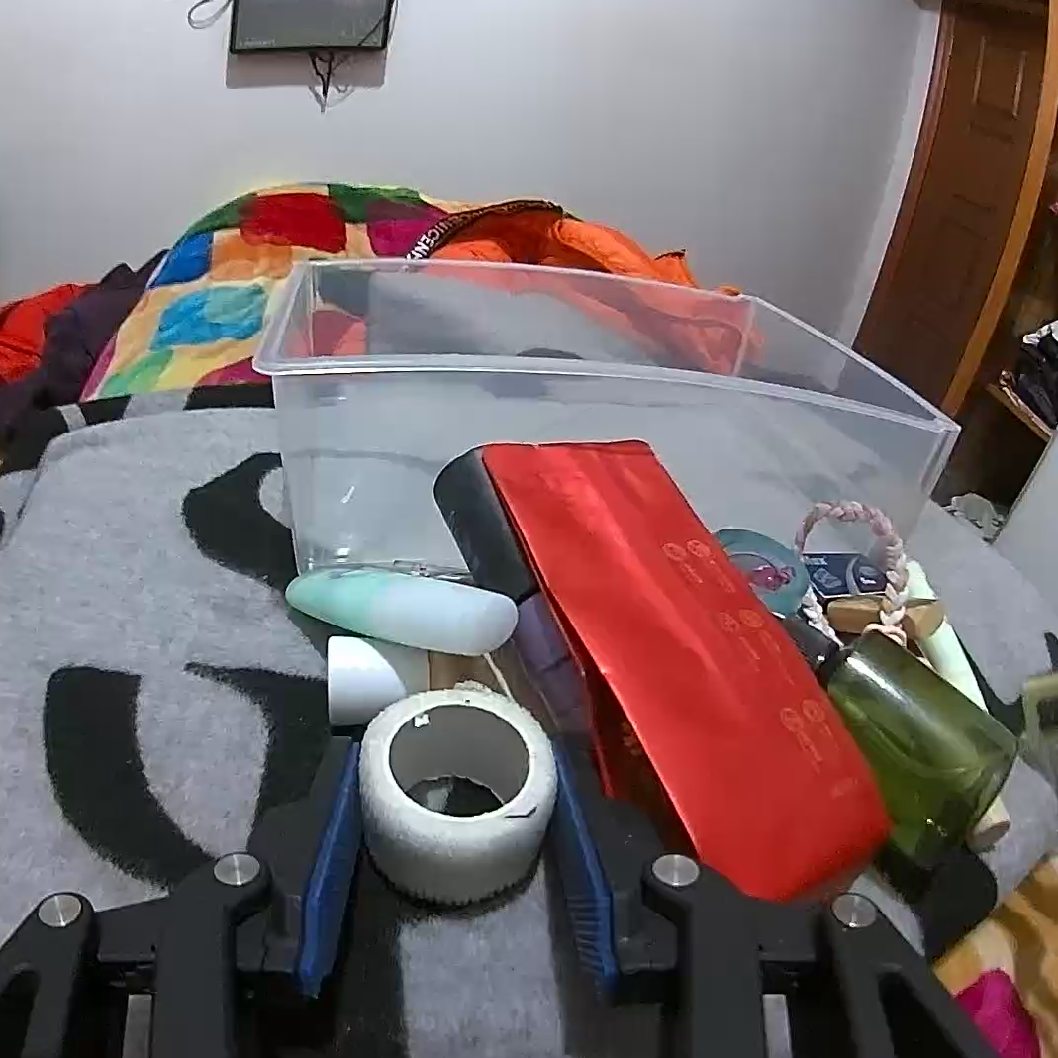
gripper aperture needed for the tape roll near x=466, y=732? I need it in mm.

Close to 34 millimetres.

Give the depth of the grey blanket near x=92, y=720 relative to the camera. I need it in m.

Looks like 0.135 metres.

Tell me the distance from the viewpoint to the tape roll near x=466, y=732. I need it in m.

Somewhere near 0.121 metres.

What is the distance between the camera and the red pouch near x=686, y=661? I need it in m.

About 0.105 metres from the camera.

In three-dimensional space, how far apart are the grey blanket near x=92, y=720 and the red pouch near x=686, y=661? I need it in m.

It's about 0.141 metres.

